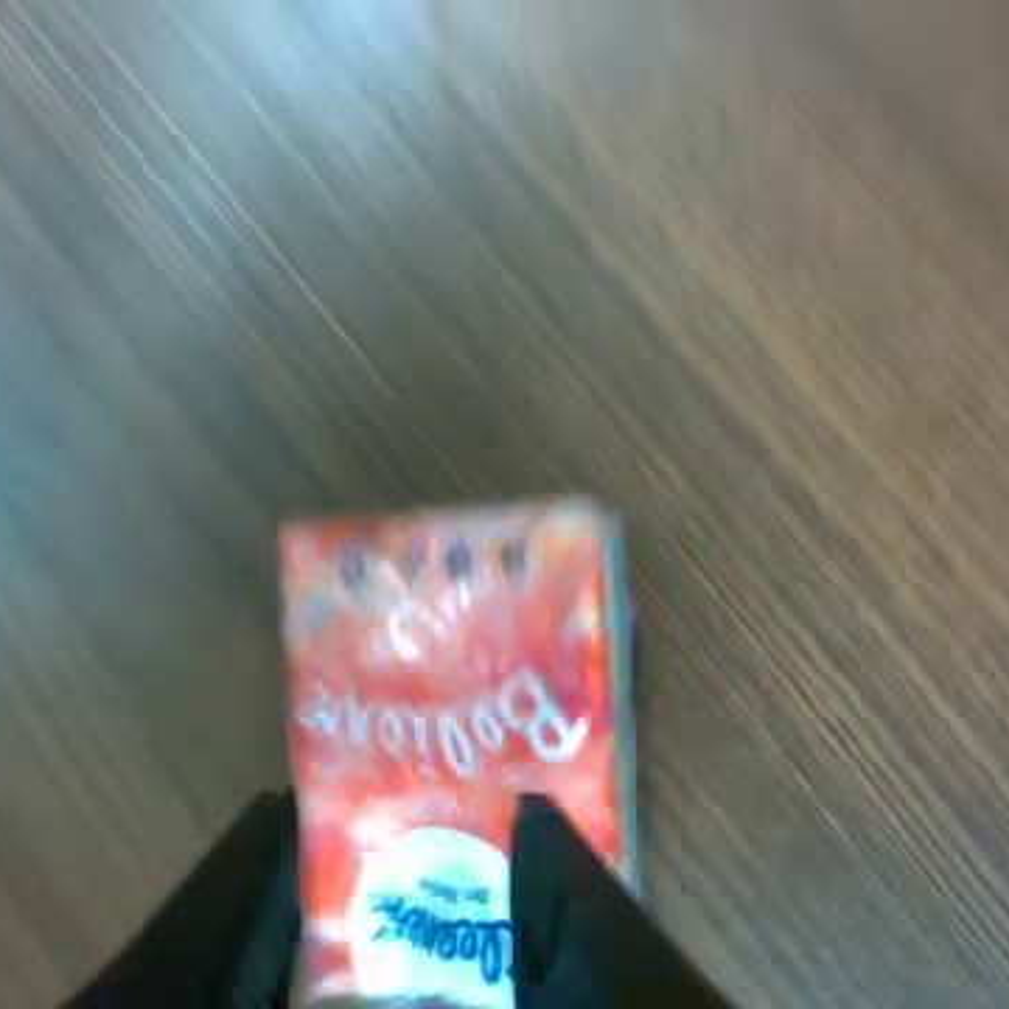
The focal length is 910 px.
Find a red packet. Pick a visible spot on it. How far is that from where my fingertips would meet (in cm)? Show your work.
Where the fingertips would meet: pixel (401, 835), depth ~ 9.5 cm
Red packet: pixel (458, 606), depth ~ 12.9 cm
Ahead = object depth - fingertip depth = 12.9 - 9.5 = 3.4 cm
Right of the fingertips ~ 0.8 cm
Down from the fingertips ~ -2.0 cm
Straight-line distance = sqrt(ahead**2 + right**2 + down**2) = sqrt(3.4**2 + 0.8**2 + (-2.0)**2) = 4.0 cm
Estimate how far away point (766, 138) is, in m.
0.159
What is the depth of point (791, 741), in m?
0.154
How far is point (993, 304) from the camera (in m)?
0.152
